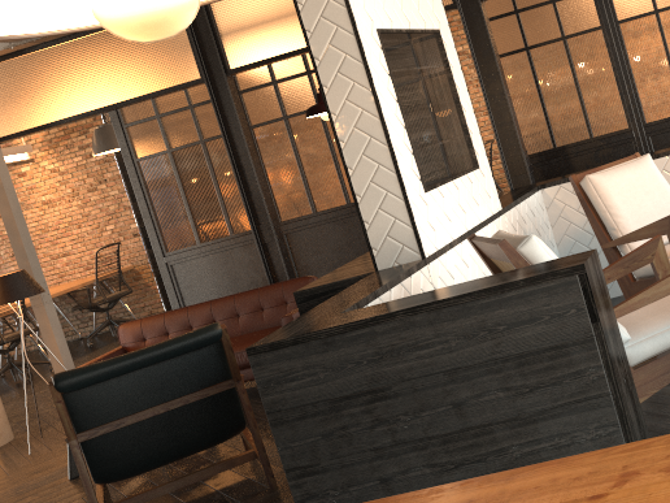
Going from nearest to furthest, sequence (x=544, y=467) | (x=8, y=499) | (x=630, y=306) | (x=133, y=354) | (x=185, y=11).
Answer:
1. (x=185, y=11)
2. (x=544, y=467)
3. (x=630, y=306)
4. (x=133, y=354)
5. (x=8, y=499)

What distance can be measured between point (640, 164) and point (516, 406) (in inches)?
109

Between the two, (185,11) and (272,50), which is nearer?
(185,11)

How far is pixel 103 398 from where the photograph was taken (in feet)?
16.8

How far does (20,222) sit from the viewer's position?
9.23 m

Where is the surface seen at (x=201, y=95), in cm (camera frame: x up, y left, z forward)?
(131, 105, 964)

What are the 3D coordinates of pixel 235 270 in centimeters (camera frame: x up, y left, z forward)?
(-16, 78, 983)

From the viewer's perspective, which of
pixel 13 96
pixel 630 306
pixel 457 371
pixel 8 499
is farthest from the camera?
pixel 13 96

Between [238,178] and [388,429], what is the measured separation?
4967 mm

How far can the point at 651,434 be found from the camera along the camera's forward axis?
13.3 ft

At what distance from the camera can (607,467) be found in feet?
5.35

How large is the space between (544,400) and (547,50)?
547 centimetres

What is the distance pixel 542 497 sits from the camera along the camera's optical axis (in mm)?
1612

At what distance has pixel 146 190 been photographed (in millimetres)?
9988

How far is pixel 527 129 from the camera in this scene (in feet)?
28.2

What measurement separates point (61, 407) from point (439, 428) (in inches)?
79.3

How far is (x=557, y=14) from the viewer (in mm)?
8317

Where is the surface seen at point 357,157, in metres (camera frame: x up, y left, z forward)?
(0.40, -0.10, 4.80)

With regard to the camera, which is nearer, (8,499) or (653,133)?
(8,499)

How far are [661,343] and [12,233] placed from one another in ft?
20.9

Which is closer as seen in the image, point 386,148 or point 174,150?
point 386,148

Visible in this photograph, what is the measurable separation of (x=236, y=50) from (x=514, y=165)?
220 centimetres

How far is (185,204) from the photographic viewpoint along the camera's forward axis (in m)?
9.88
